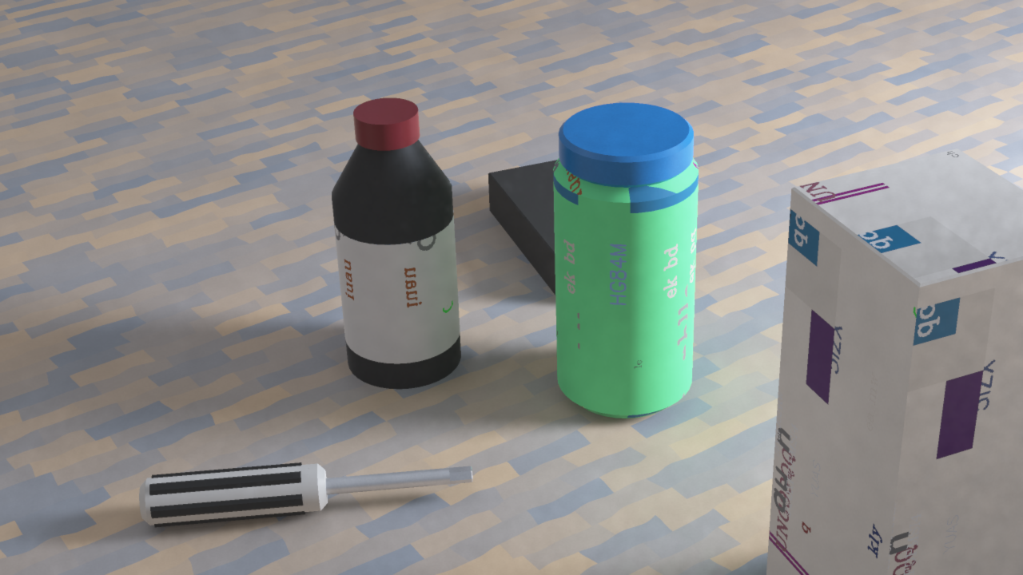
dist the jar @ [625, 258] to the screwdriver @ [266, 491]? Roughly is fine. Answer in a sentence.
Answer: The distance of the jar @ [625, 258] from the screwdriver @ [266, 491] is about 19 cm.
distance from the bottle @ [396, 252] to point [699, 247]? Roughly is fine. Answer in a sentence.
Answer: The estimated distance from point [699, 247] to the bottle @ [396, 252] is 22 cm.
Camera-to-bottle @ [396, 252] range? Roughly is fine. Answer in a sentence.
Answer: The z-distance from the camera to the bottle @ [396, 252] is 75 cm.
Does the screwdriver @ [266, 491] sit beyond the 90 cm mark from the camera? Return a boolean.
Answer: False
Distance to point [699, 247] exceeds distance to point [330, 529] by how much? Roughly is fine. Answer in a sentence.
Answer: In this image, point [699, 247] is behind point [330, 529] by roughly 20 cm.
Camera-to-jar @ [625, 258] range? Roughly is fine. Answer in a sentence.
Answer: The distance between the camera and the jar @ [625, 258] comes out to 71 cm.
